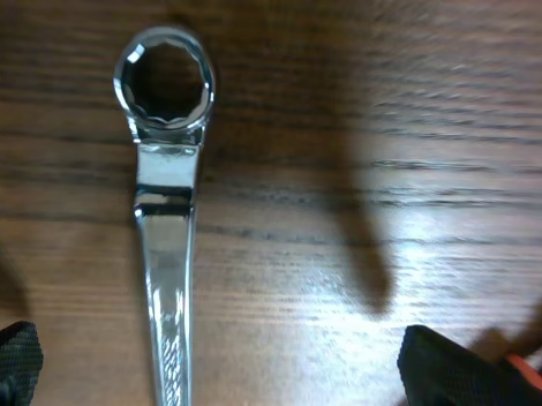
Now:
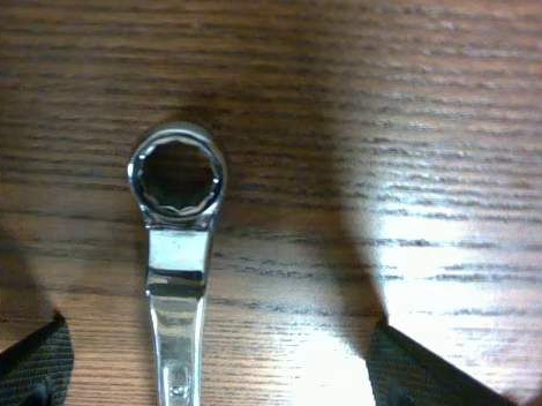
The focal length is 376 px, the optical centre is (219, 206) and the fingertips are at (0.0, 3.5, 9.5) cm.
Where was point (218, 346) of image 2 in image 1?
[209, 277]
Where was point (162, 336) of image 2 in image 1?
[152, 260]
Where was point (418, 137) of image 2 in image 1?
[413, 50]
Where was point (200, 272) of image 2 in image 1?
[189, 189]
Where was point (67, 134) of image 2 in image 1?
[51, 45]
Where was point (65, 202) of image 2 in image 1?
[51, 122]
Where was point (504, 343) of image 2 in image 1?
[494, 273]
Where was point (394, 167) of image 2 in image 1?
[388, 83]
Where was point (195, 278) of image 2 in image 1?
[185, 195]
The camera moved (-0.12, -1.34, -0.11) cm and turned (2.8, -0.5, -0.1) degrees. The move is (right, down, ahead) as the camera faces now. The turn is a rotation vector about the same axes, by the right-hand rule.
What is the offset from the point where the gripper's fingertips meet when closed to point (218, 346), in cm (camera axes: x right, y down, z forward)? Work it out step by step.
Match in image 1: (209, 277)
Lens distortion: small
Corrected for the turn = (209, 277) rotated by (-2.8, 0.5, 0.1) degrees = (212, 296)
Parallax in y = 296 - 346 = -50 px
Pixels from centre = 296 - 206 = 90 px
Depth = (focal length · move down - pixels from centre · move ahead) / parallax = (376 · (-1.34) - 90 · (-0.11)) / (-50) = (-503.84 - (-9.9)) / (-50) = -493.94 / (-50) = 9.9 cm
Right of the camera = (x - centre x) · depth / focal length = (218 - 219) · 9.9 / 376 = 0.0 cm
Down from the camera = (y - centre y) · depth / focal length = (346 - 206) · 9.9 / 376 = 3.7 cm
From the fingertips = (right, down, depth) - fingertips = (0.0, 3.7, 9.9) - (0.0, 3.5, 9.5) = (0.0, 0.2, 0.4) cm
Would the fingertips close on that exact spot? yes
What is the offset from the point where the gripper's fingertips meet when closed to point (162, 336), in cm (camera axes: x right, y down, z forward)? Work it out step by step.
Match in image 1: (152, 260)
Lens distortion: small
Corrected for the turn = (152, 260) rotated by (-2.8, 0.5, 0.1) degrees = (155, 279)
Parallax in y = 279 - 336 = -57 px
Pixels from centre = 279 - 206 = 73 px
Depth = (focal length · move down - pixels from centre · move ahead) / parallax = (376 · (-1.34) - 73 · (-0.11)) / (-57) = (-503.84 - (-8.03)) / (-57) = -495.81 / (-57) = 8.7 cm
Right of the camera = (x - centre x) · depth / focal length = (162 - 219) · 8.7 / 376 = -1.3 cm
Down from the camera = (y - centre y) · depth / focal length = (336 - 206) · 8.7 / 376 = 3.0 cm
From the fingertips = (right, down, depth) - fingertips = (-1.3, 3.0, 8.7) - (0.0, 3.5, 9.5) = (-1.3, -0.5, -0.8) cm
Would the fingertips close on that exact spot? yes
